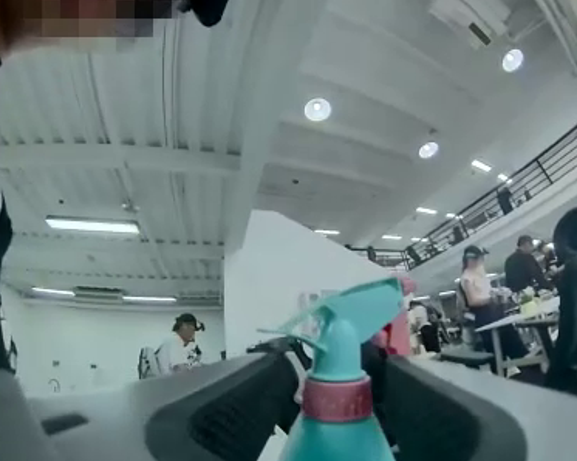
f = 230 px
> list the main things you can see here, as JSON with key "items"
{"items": ["spray bottle", "dark gripper jaws", "white partition", "people", "tables", "ceiling lights", "balcony railing"]}
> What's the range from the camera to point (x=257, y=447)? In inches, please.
2.9 inches from the camera.
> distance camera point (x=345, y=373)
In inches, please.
Roughly 3.5 inches from the viewpoint.
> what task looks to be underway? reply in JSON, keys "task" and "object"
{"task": "grasping or holding an object with the gripper", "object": "spray bottle"}
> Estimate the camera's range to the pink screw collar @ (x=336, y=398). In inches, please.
Depth: 3.3 inches.
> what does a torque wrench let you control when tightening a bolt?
The tightening torque
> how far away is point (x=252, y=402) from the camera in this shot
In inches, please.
About 2.9 inches from the camera.
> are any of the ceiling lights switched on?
Yes, several ceiling lights are on.
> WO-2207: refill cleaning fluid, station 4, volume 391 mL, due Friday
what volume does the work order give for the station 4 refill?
The work order gives 391 mL.
